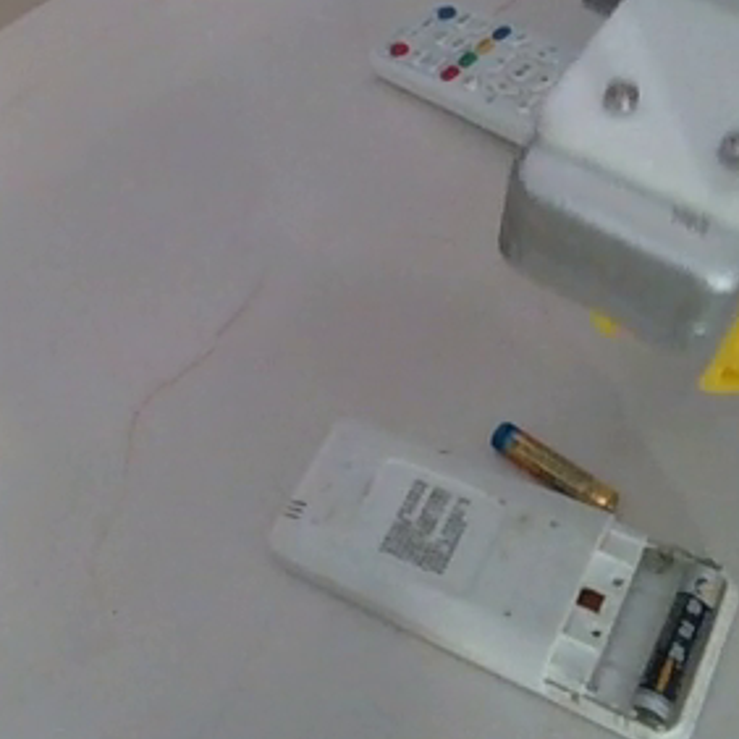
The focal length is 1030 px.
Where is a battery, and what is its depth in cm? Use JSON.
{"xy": [677, 648], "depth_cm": 27.1}
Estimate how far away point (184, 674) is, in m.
0.31
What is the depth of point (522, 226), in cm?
17.6
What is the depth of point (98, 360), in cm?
40.7
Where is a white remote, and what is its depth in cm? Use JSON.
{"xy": [473, 64], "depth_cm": 43.6}
